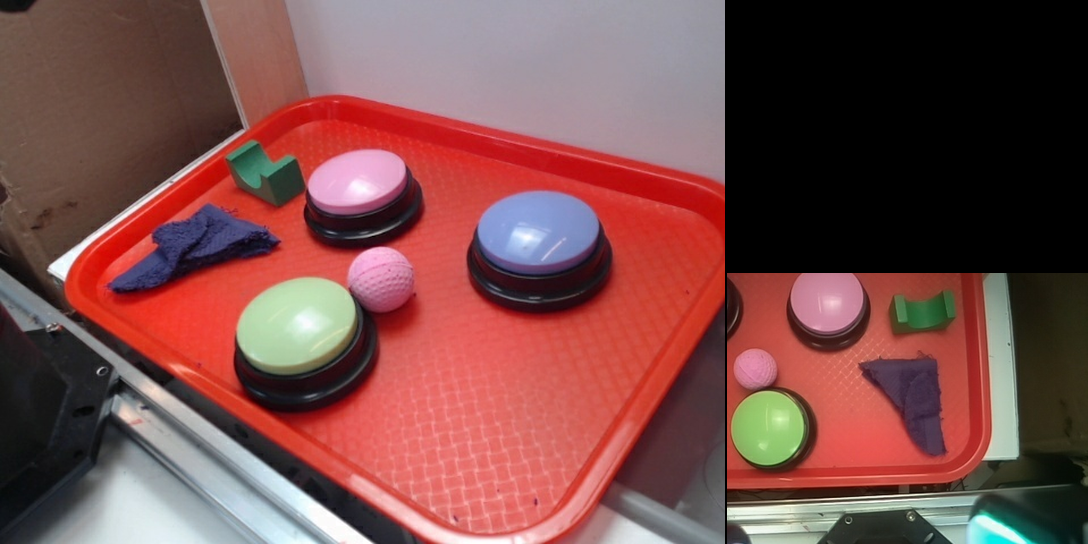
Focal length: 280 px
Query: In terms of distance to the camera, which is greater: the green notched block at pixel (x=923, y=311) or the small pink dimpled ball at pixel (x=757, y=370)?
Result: green notched block
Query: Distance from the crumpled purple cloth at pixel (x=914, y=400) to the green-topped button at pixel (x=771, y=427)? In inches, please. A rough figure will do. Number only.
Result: 5
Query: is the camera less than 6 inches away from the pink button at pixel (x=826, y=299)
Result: no
